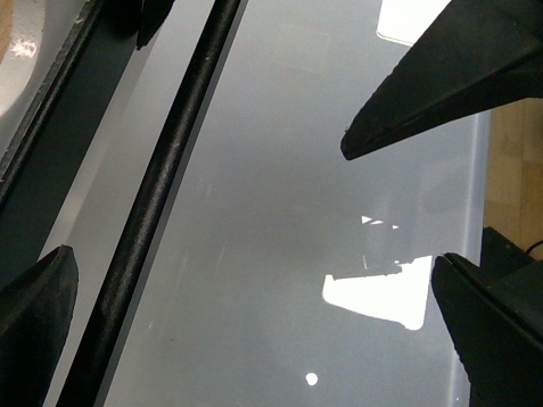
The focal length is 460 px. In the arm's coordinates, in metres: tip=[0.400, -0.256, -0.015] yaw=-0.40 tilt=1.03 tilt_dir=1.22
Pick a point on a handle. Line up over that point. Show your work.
Handle: at (175, 142)
Spot straight below the gripper: (244, 354)
Error right in the image: about -0.016 m
Error up in the image: about 0.024 m
Image right, in the arm's axes = (cos(yaw), sin(yaw)) = (cos(-0.40), sin(-0.40)) = (0.921, -0.389)
Image up, in the arm's axes = (-sin(yaw), cos(yaw)) = (0.389, 0.921)
Move = error right * image right + error up * image up = -0.016 * (0.921, -0.389) + 0.024 * (0.389, 0.921) = (-0.005, 0.028) m
New position = tip + move = (0.400, -0.256) + (-0.005, 0.028) = (0.395, -0.228) m
Distance to move = sqrt((-0.005)^2 + 0.028^2) = 0.028 m
Lined up to begin with (within 0.02 m)? 0.028 >= 0.02, so no
